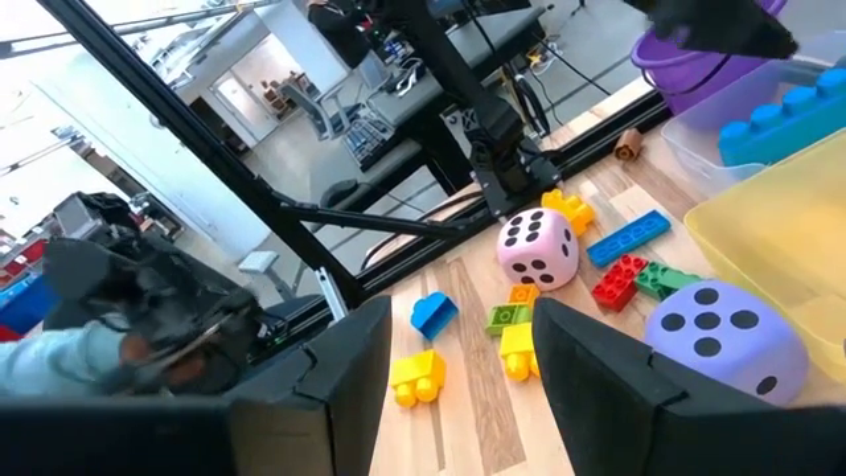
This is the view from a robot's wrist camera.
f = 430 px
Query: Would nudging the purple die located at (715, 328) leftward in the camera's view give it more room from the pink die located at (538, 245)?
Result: No
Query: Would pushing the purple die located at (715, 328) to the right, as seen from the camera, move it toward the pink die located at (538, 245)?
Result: No
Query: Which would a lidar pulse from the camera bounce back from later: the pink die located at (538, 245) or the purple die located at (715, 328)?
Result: The pink die
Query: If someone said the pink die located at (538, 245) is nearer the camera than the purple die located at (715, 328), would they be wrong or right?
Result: Wrong
